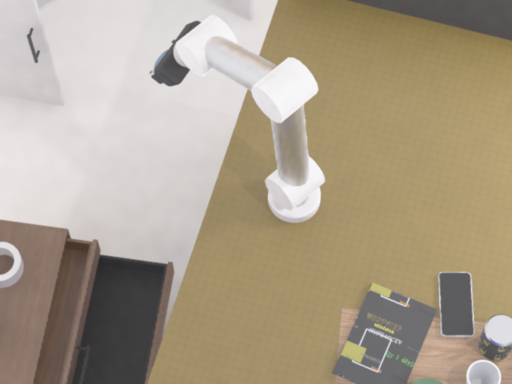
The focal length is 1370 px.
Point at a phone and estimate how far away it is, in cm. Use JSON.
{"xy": [456, 305], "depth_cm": 311.0}
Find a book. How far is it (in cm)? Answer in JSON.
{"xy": [385, 338], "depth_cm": 307.5}
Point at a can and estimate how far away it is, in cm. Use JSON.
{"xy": [496, 338], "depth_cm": 297.0}
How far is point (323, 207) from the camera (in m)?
3.224
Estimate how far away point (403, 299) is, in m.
3.113
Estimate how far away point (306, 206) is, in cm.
318.7
